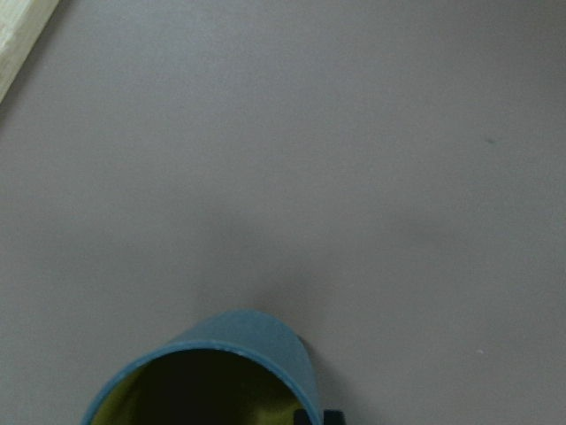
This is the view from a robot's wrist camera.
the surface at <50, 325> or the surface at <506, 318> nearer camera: The surface at <506, 318>.
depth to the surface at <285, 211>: 23.7 centimetres.
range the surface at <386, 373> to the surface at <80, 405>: 18.9 centimetres.
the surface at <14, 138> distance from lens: 26.2 centimetres.
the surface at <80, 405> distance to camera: 25.4 centimetres.
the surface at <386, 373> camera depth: 22.8 centimetres.
